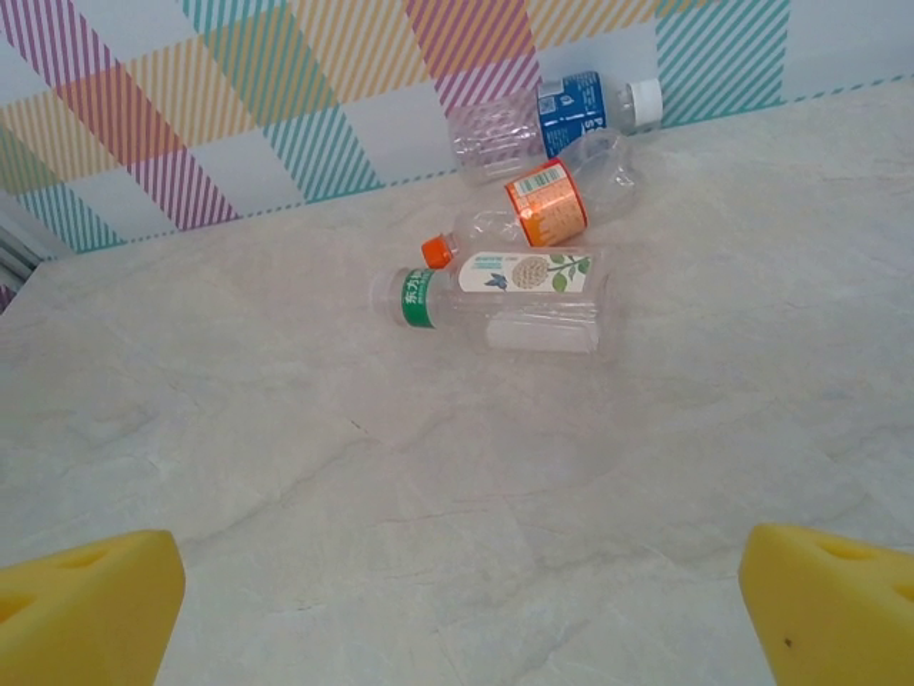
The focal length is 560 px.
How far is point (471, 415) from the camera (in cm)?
35.0
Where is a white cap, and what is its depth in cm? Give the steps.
Pixel: (646, 92)
Endpoints: (644, 81), (651, 123)
Apparent span = √((651 - 644)² + (123 - 81)²) = 43 px
Physical span ≈ 3.0 cm
Depth = focal length × physical span / apparent span = 560 × 3.0 / 43 = 39.1 cm
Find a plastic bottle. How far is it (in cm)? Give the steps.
Pixel: (503, 136)
Endpoints: (454, 151), (659, 89)
Apparent span = √((659 - 454)² + (151 - 89)²) = 214 px
Physical span ≈ 16.9 cm
Depth = focal length × physical span / apparent span = 560 × 16.9 / 214 = 44.2 cm
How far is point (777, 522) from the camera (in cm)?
25.8
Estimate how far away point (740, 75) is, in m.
0.426
